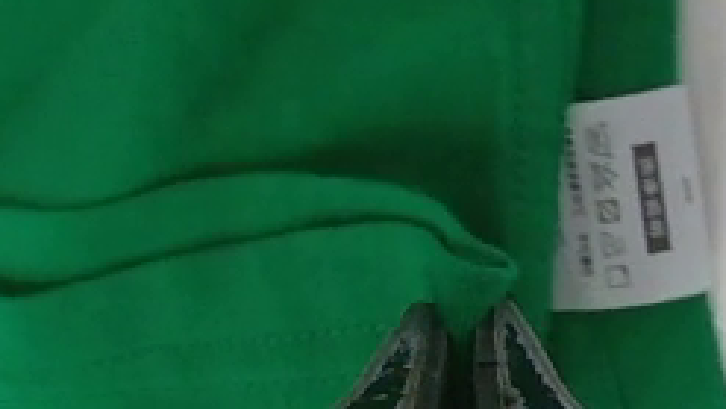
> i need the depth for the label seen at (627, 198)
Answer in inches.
roughly 6.3 in
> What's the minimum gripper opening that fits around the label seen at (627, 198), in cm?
roughly 2.1 cm
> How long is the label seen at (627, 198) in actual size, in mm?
roughly 30 mm
